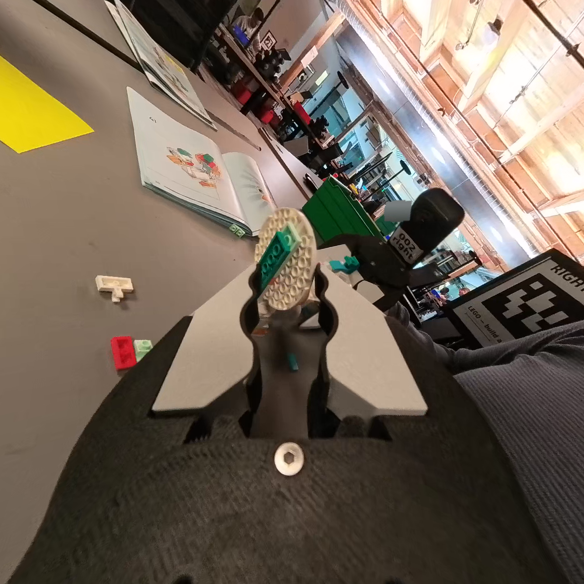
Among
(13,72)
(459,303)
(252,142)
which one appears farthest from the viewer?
(459,303)

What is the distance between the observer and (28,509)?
78mm

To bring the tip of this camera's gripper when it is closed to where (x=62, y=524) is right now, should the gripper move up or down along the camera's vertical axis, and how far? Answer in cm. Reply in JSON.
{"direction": "down", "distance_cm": 5.7}

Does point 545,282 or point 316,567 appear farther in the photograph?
point 545,282

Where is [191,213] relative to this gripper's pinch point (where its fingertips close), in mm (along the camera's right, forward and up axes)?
(-97, 84, 60)

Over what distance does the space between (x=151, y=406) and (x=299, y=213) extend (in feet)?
0.37

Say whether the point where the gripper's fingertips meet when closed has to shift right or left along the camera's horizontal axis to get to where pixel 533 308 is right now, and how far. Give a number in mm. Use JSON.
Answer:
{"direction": "right", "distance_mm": 618}

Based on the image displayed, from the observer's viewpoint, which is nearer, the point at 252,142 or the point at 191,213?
the point at 191,213

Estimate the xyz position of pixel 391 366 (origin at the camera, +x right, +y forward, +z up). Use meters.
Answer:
(0.030, 0.075, -0.023)

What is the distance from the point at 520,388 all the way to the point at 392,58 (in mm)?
7027

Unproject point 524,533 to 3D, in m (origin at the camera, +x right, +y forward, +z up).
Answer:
(0.042, 0.044, -0.043)

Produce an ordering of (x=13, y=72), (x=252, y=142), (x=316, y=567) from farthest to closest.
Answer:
(x=252, y=142), (x=13, y=72), (x=316, y=567)

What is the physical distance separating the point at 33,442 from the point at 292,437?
140mm

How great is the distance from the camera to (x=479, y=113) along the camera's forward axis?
4.92m

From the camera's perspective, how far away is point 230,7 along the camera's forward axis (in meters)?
1.55

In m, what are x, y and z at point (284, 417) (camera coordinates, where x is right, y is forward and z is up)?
(-0.006, 0.182, -0.093)

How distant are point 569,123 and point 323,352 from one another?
556.0 cm

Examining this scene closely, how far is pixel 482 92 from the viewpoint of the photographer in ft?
14.82

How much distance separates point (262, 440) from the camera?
53mm

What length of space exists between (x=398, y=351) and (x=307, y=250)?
0.07 meters

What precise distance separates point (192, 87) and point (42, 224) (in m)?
0.51

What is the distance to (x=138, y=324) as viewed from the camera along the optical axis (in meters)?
0.14

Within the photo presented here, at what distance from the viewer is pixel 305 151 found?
4096mm

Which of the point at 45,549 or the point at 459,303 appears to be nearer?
the point at 45,549

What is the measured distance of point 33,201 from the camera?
130 mm

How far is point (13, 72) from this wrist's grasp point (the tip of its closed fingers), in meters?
0.23

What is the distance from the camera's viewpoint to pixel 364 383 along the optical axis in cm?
7.0
